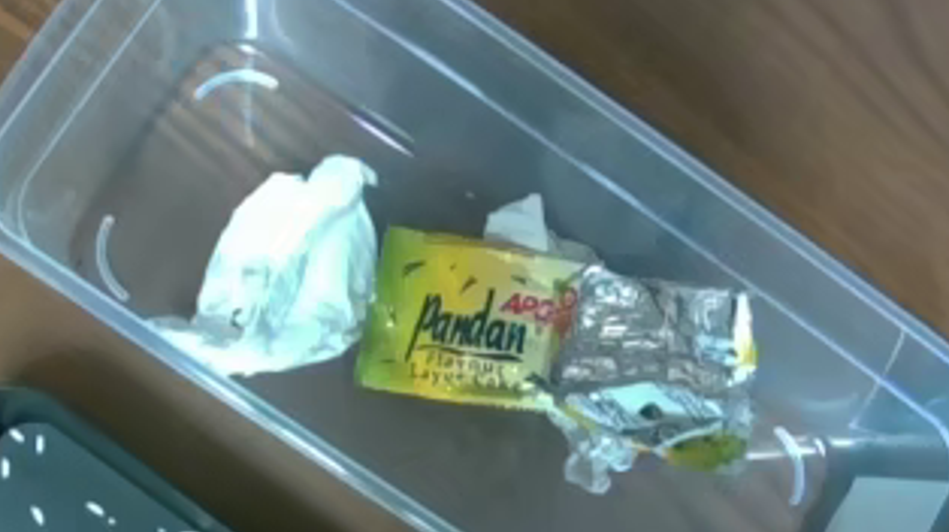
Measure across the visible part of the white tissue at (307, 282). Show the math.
Actual span: about 5.6 cm
Edge pixels: (229, 224), (362, 323)
Apparent span = sqrt((362 - 229)^2 + (323 - 224)^2) = 166 px
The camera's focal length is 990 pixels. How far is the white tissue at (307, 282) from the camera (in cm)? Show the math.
Depth = focal length * actual span / apparent span = 990 * 5.6 / 166 = 33.4 cm
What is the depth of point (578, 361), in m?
0.314
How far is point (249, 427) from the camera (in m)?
0.360
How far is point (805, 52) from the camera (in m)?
0.406
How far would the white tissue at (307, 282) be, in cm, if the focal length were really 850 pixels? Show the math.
Depth = focal length * actual span / apparent span = 850 * 5.6 / 166 = 28.7 cm
